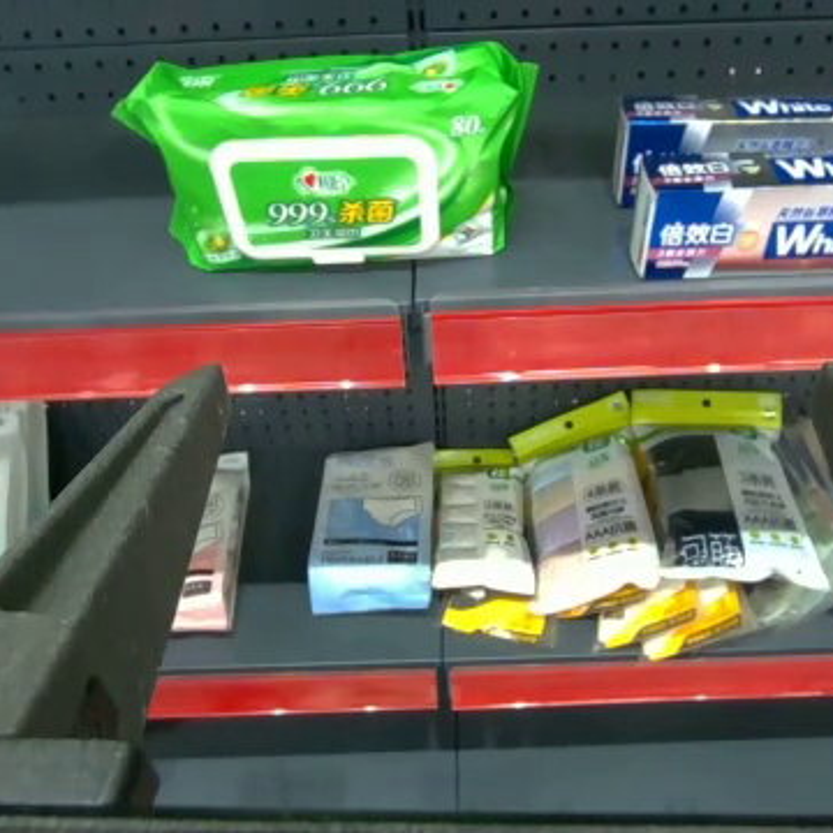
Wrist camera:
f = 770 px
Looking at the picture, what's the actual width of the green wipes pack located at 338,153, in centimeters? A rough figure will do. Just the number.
11
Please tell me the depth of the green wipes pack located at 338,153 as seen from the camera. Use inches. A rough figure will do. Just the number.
15
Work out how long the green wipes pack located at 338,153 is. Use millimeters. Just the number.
184
